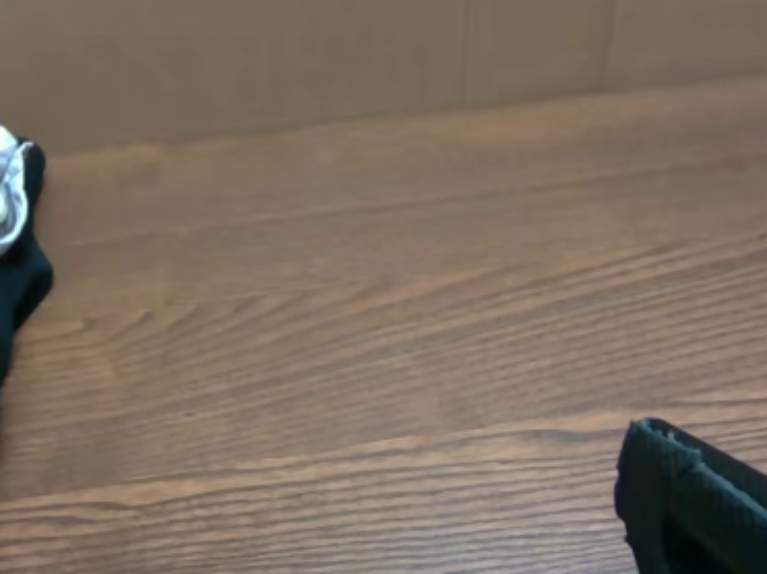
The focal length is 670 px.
- Suppose the black garment seen at (13,279) moved straight down the image without any sideways drift. Would it end up in the right half of the frame?
- no
- If something struck the black garment seen at (13,279) on its right as seen in the photo, would the black garment seen at (13,279) move toward the middle or the edge of the frame?
- the edge
